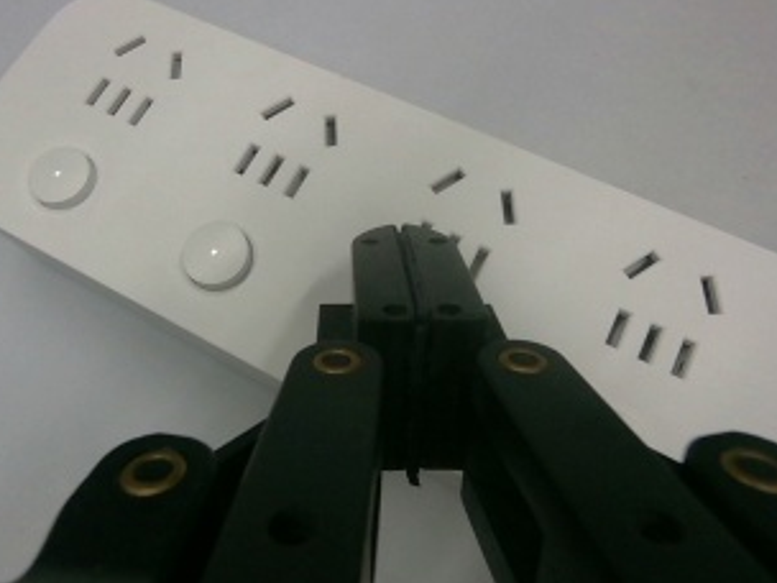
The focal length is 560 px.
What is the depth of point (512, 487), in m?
0.068
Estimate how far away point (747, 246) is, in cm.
10.9
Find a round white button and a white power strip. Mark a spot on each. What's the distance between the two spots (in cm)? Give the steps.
Round white button: pixel (60, 172), depth ~ 12.5 cm
White power strip: pixel (182, 159), depth ~ 12.5 cm
Difference across the image ~ 2.8 cm
Depth difference = 12.5 - 12.5 = 0.0 cm
Total distance = sqrt(difference across the image**2 + depth difference**2) = sqrt(2.8**2 + 0.0**2) = 2.8 cm
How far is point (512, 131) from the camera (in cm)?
15.4
